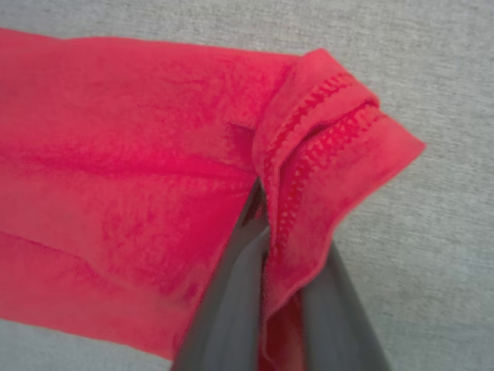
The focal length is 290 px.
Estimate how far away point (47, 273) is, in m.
0.14
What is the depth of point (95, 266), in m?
0.13
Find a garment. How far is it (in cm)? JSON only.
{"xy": [67, 137], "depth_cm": 12.6}
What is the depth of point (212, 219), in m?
0.12
